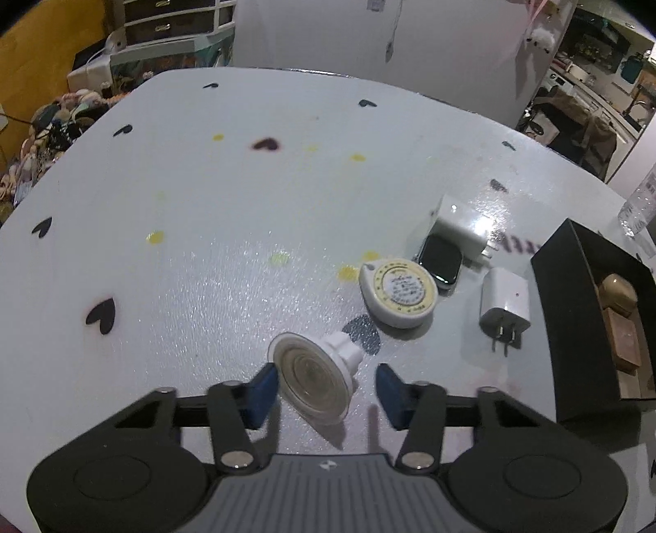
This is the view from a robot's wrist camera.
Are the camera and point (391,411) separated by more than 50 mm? yep
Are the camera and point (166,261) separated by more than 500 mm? nope
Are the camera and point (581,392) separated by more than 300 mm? nope
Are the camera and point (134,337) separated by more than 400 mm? nope
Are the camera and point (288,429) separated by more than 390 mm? nope
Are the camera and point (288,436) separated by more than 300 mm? nope
